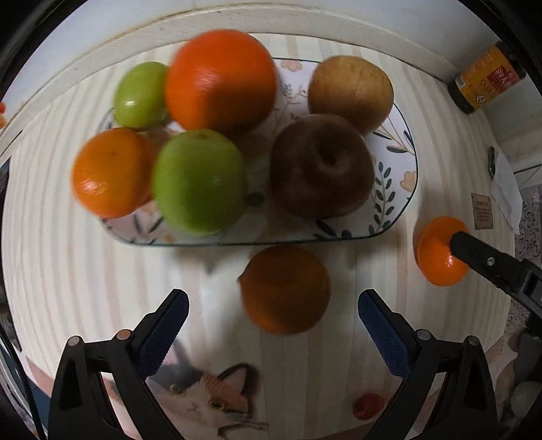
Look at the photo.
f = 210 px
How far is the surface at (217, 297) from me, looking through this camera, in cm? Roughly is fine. 15
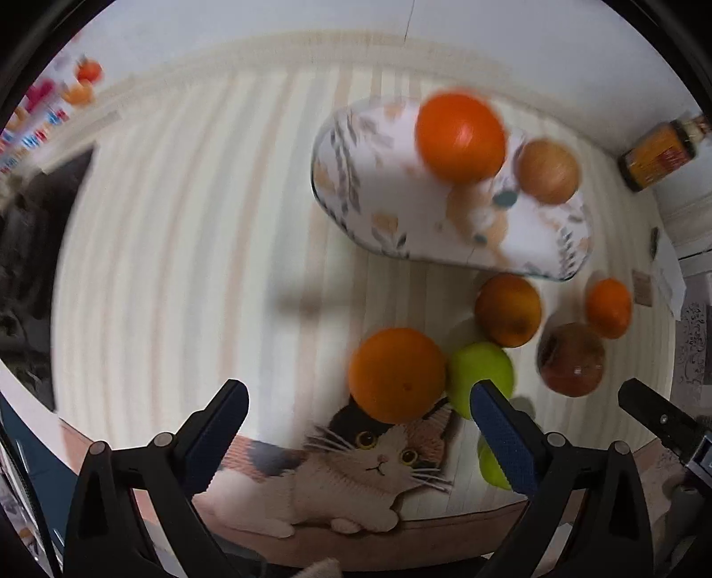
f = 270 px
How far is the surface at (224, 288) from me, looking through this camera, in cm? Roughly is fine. 20
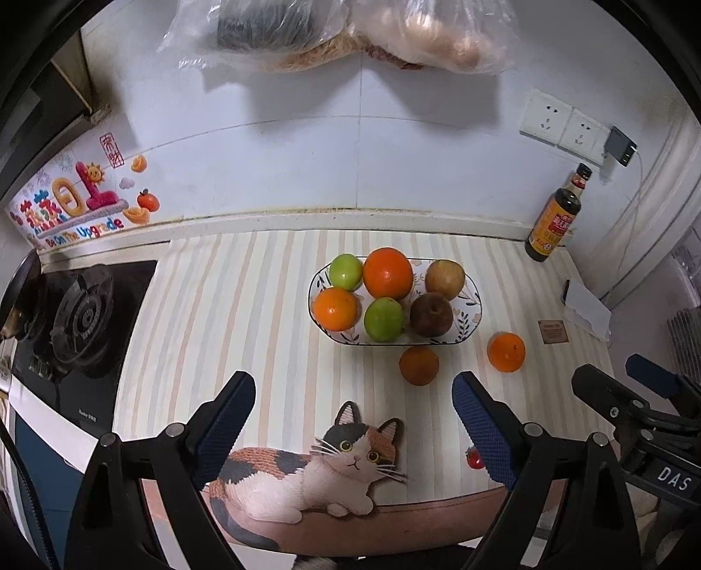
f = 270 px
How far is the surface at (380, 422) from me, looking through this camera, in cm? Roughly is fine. 34
